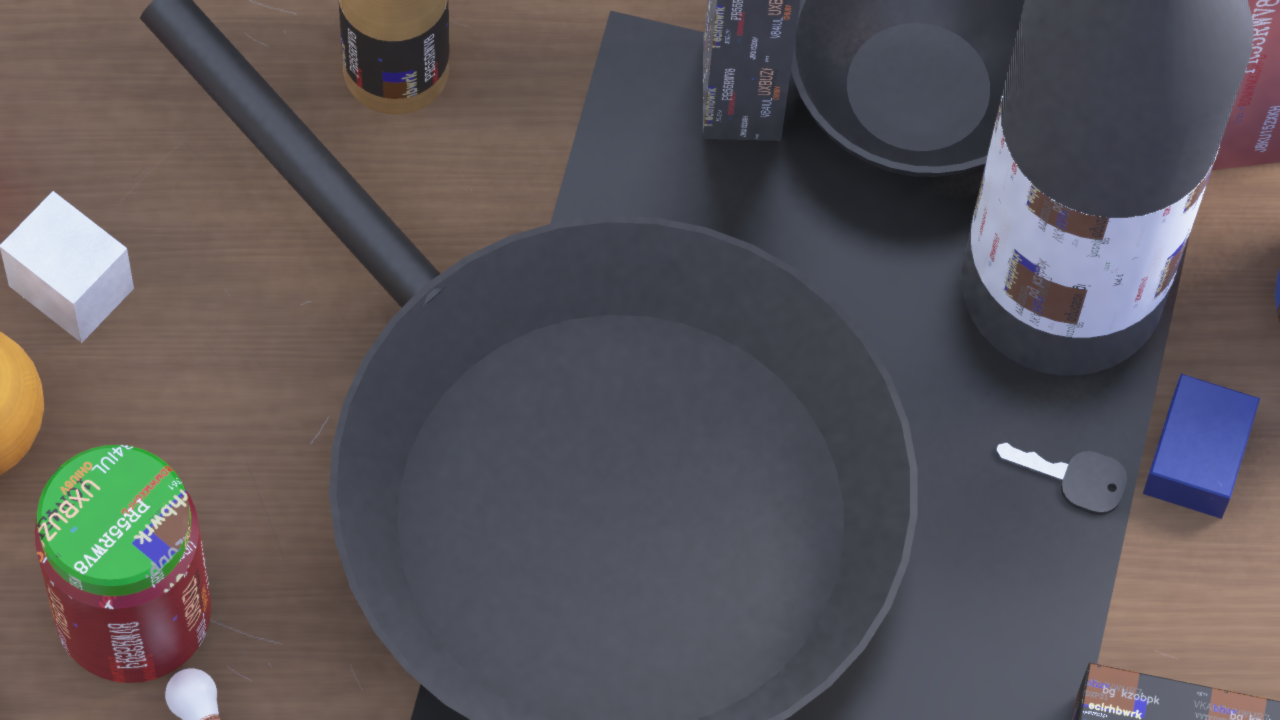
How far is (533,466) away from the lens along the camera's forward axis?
183.3 centimetres

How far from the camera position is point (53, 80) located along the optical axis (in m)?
1.903

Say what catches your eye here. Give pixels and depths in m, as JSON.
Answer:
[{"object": "block", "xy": [1201, 446], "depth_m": 1.825}, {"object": "jar", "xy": [123, 563], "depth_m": 1.694}]

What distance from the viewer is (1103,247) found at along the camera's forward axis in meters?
1.745

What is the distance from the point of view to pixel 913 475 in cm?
179.2

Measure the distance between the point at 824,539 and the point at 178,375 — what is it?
0.280 meters

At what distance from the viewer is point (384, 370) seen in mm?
1813

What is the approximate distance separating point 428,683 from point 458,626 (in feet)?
0.190

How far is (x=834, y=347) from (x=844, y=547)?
8.3 cm

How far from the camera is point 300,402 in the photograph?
72.66 inches

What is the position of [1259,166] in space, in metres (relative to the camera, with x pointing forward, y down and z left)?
(1.905, -0.084, -0.269)

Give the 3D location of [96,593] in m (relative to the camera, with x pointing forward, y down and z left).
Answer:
(1.701, 0.090, 0.211)

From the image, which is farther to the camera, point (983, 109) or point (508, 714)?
point (983, 109)

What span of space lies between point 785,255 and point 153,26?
28.5cm

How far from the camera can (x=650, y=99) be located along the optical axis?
1.908 meters

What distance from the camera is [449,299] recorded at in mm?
1827

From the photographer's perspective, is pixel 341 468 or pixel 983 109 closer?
pixel 341 468
